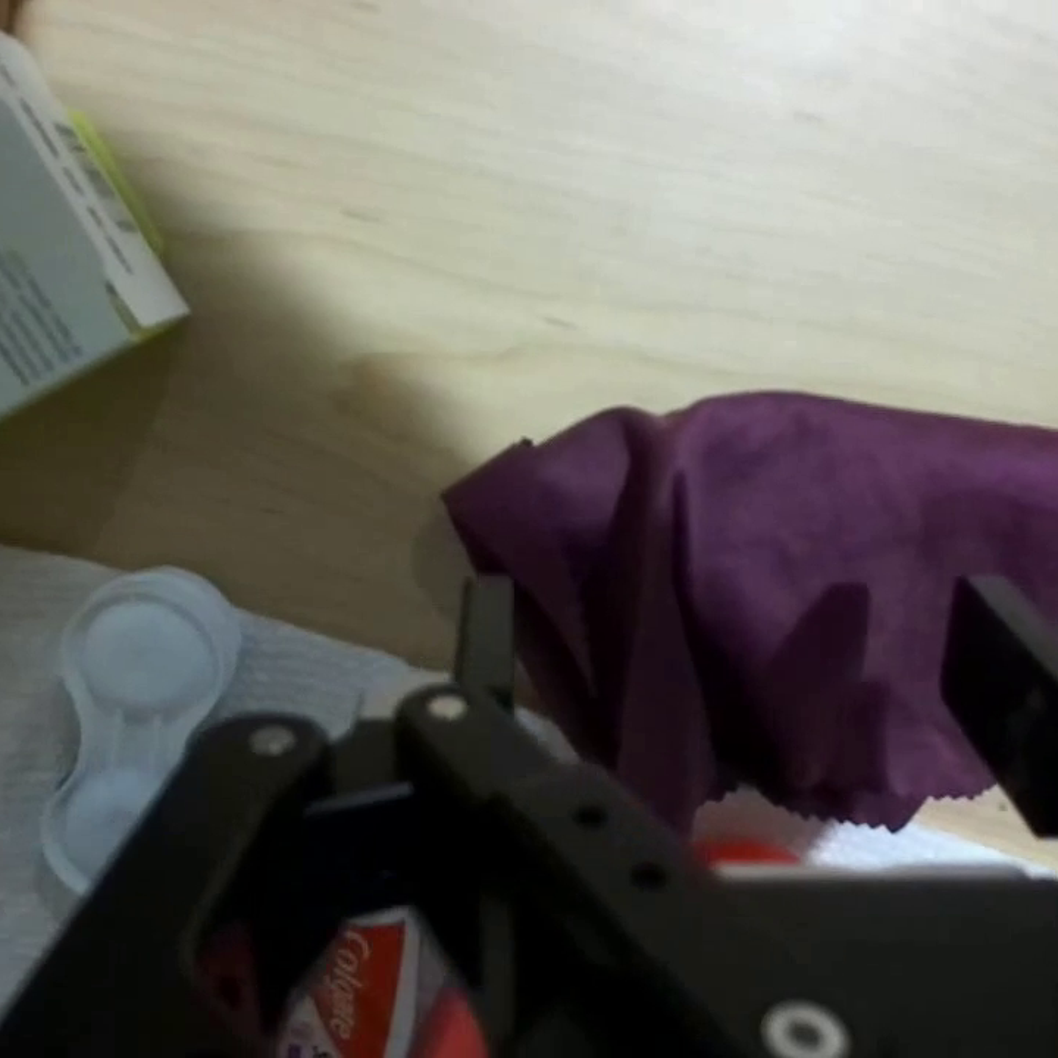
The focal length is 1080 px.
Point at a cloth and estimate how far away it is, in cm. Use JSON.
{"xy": [736, 538], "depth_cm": 19.0}
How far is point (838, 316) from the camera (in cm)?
20.0
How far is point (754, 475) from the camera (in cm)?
19.1
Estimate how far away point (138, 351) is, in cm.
19.7
